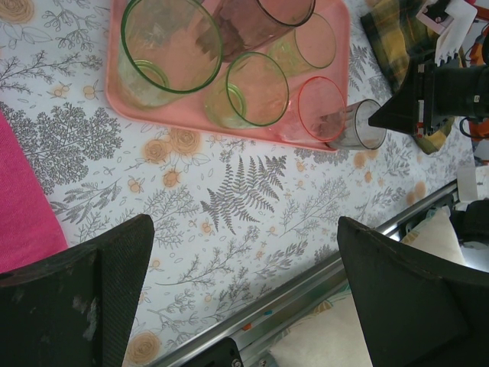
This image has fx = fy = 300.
Query: Estimate how much forward motion is left before the fingertips draw even with the tray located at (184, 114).
Result: 23.4 centimeters
Query: Measure the gap from the fingertips to the magenta cloth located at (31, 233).
Result: 25.1 centimeters
Query: Where does the tray sit, left or right, with respect to the gripper?
Result: Left
